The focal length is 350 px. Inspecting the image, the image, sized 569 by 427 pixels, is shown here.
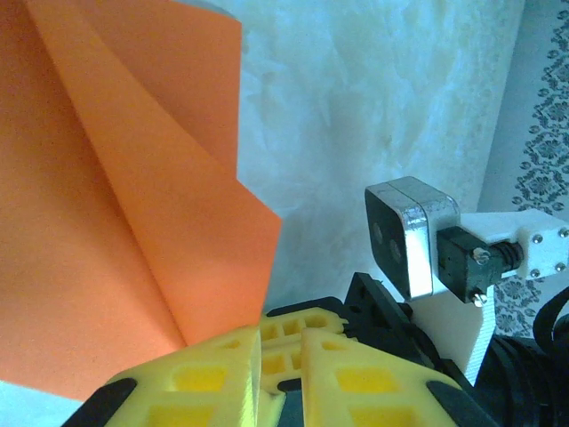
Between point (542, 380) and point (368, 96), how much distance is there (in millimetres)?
178

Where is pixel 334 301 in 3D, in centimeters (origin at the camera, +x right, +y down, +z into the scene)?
(2.9, 4.3, 17.8)

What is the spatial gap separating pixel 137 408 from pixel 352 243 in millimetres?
206

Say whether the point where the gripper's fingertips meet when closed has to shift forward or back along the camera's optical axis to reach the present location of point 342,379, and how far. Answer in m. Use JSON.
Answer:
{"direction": "back", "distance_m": 0.024}

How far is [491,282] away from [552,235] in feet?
0.091

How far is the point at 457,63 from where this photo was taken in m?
0.341

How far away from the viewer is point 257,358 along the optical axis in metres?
0.084

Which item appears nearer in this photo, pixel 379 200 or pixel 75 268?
pixel 75 268

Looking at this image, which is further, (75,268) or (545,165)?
(545,165)

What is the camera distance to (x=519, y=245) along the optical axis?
126 millimetres

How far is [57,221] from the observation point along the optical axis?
101 mm

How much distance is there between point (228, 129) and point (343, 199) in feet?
0.350

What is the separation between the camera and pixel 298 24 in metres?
0.160

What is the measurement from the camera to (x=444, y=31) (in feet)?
0.981

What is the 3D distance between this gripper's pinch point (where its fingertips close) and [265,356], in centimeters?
5.9

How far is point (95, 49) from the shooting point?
0.302 feet

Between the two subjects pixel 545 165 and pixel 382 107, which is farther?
pixel 545 165

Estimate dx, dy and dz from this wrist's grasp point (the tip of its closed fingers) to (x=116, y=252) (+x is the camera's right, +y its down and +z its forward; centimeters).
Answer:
(-5.5, -2.2, 2.3)

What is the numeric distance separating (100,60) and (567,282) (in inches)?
26.75

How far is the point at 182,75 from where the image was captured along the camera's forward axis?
12.1 centimetres

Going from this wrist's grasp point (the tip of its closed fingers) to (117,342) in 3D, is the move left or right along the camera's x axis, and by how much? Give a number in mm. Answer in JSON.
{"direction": "left", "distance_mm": 58}

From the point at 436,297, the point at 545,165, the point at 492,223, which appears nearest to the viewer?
the point at 492,223

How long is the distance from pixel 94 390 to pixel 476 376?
6.20 inches

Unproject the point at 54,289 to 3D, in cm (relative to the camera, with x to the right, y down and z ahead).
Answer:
(-6.7, 2.2, 10.4)

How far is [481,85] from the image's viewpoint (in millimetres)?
427

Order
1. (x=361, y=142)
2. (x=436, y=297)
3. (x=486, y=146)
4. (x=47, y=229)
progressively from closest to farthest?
(x=47, y=229), (x=436, y=297), (x=361, y=142), (x=486, y=146)

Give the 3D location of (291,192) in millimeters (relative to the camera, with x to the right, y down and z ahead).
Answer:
(6, -12, 182)
